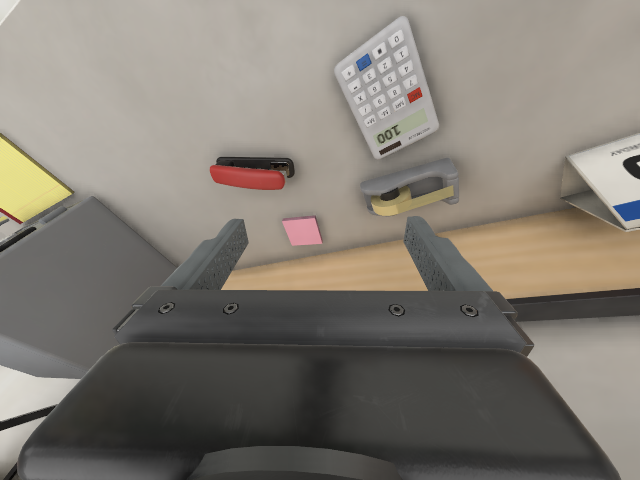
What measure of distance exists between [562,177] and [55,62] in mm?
828

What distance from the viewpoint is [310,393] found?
0.05 metres

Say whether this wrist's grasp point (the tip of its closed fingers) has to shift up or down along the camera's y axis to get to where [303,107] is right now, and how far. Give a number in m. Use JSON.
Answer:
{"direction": "up", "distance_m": 0.198}

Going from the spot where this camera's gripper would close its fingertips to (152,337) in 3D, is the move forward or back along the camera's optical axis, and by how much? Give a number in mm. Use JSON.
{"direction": "back", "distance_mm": 99}

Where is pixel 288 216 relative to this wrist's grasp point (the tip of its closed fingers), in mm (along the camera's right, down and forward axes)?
(-72, -45, 351)

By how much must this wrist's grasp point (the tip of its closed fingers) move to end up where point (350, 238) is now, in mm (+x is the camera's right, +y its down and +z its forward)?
(67, 3, 370)

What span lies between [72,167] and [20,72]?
175 millimetres

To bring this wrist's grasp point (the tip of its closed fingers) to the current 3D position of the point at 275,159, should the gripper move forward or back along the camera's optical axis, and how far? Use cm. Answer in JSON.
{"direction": "forward", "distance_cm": 25.5}

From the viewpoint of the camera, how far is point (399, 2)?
271 mm

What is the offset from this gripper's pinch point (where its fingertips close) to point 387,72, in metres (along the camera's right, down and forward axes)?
(0.085, -0.212, 0.142)

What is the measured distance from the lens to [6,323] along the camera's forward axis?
40.3cm

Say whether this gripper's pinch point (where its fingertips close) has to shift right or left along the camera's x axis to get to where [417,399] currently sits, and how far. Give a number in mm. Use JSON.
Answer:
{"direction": "right", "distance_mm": 17}

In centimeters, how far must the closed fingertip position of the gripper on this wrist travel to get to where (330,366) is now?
11.5

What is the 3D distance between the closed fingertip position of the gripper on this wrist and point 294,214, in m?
0.35

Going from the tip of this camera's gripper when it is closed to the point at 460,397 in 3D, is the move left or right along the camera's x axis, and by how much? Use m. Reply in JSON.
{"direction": "right", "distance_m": 0.026}

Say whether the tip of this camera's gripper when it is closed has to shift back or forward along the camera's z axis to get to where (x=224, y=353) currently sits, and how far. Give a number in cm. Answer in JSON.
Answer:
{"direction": "back", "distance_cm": 10.5}

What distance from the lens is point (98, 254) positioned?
1.767 feet

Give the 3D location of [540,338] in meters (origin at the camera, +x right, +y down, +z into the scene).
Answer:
(0.326, 0.146, 0.345)

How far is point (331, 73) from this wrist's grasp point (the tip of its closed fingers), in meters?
0.28

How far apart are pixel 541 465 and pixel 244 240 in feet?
0.51
